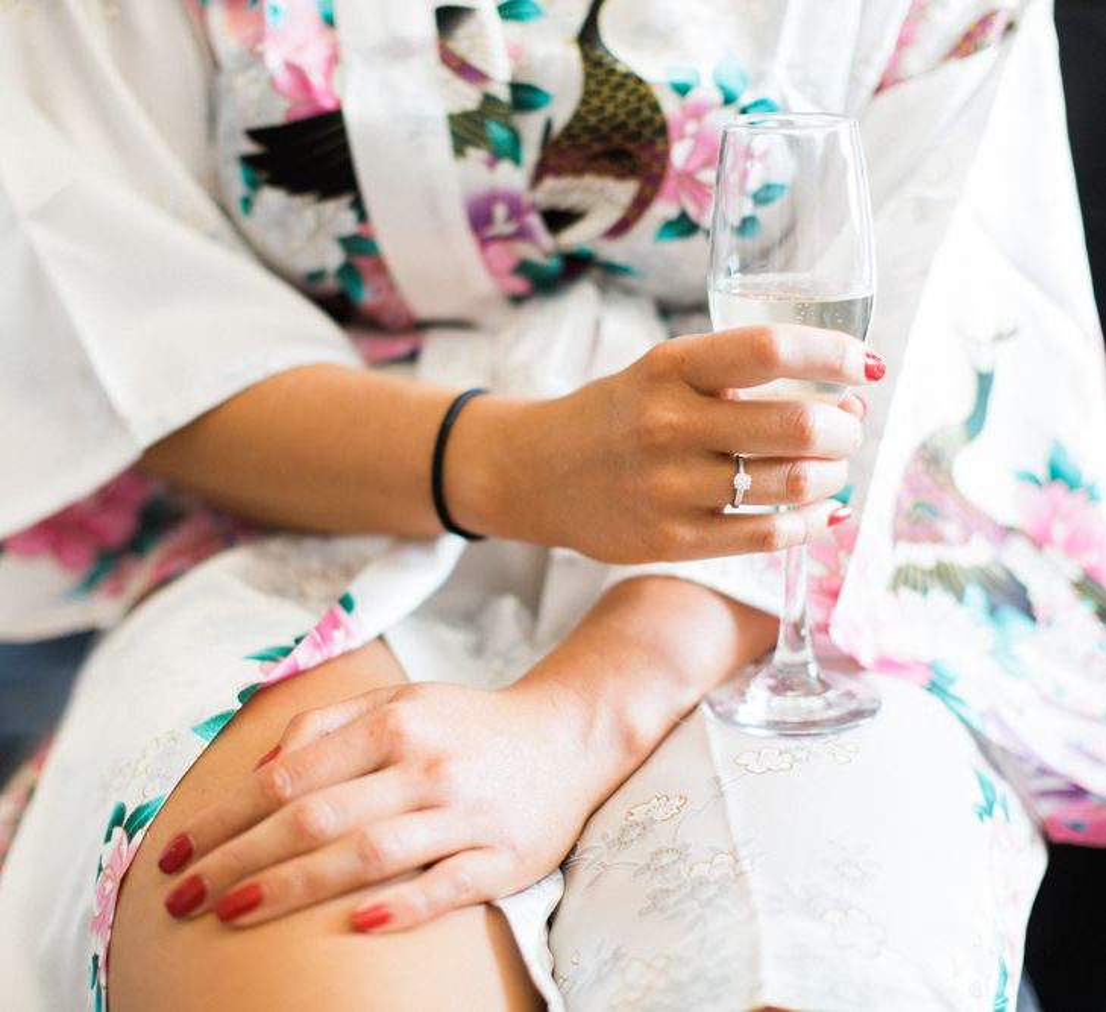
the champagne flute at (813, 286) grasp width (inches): 2
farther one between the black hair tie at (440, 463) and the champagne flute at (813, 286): black hair tie
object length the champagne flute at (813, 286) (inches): 8
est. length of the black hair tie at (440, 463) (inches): 2
